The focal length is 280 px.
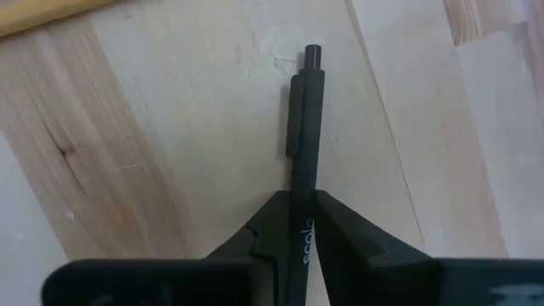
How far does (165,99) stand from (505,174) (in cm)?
16.0

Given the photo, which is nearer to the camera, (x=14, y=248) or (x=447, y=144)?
(x=14, y=248)

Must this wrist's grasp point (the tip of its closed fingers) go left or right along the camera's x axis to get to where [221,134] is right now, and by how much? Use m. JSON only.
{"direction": "left", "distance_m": 0.030}

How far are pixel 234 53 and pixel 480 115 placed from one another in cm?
11.7

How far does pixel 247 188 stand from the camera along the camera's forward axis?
0.353 feet

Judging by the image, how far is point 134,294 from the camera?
37 mm

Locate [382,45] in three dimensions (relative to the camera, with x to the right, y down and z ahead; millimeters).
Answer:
(46, -46, 116)

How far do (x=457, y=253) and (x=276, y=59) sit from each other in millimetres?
125

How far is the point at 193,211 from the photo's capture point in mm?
104

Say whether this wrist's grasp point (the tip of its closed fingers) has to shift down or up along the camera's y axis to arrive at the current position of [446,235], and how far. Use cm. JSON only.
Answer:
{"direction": "down", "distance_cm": 1.9}

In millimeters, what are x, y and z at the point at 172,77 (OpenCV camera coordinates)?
(-36, -28, 99)

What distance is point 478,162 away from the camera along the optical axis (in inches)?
5.17

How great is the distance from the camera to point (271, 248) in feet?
0.209

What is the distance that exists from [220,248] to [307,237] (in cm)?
4.7

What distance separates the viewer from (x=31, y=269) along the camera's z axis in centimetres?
9.3

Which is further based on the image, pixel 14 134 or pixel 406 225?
pixel 406 225

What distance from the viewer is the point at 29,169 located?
0.091m

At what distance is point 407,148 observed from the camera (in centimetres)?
12.2

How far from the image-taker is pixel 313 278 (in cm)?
11.6

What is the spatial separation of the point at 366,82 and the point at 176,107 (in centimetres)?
7.7

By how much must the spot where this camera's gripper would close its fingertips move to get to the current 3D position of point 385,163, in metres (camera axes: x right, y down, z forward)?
(0.038, -0.015, 0.011)

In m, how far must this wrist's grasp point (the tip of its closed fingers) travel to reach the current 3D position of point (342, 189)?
0.021

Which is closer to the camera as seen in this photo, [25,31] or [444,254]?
[25,31]

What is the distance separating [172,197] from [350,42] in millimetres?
93

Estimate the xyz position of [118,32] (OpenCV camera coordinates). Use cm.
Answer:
(-5.3, -4.2, 9.4)
